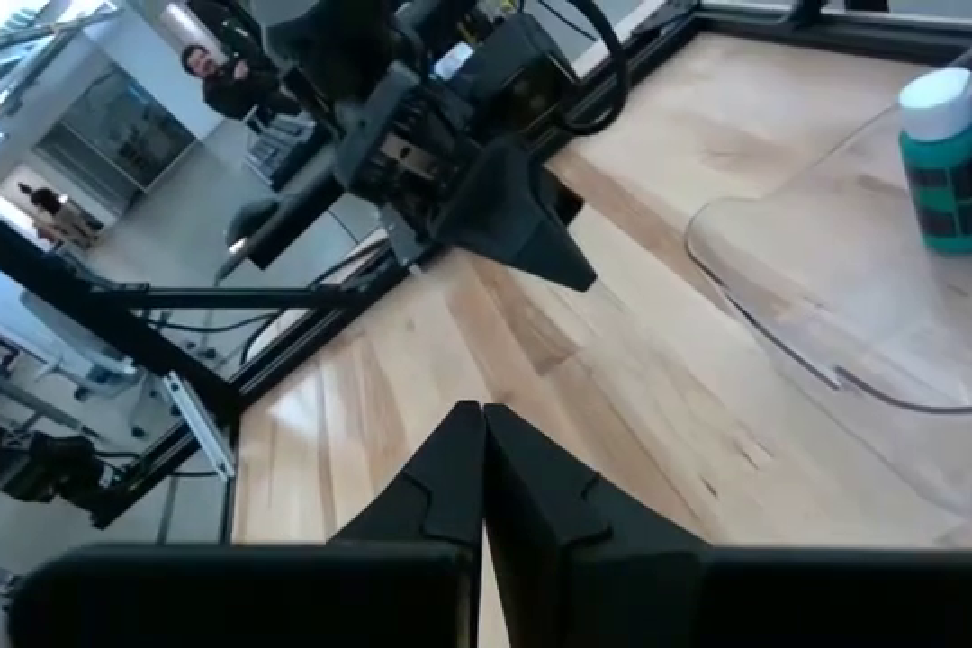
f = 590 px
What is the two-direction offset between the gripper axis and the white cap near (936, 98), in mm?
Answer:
227 to the right and 60 up
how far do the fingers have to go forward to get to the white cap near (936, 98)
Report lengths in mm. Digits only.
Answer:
197
